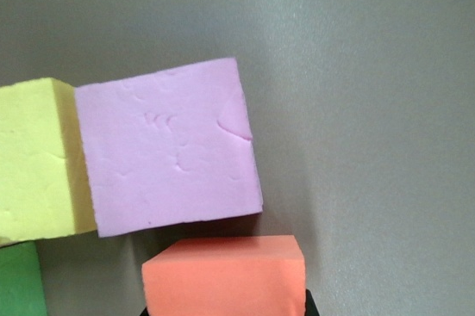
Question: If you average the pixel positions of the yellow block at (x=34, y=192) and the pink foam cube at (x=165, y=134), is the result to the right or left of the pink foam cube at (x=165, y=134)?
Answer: left

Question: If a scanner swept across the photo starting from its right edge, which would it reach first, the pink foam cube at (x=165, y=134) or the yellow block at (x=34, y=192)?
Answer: the pink foam cube

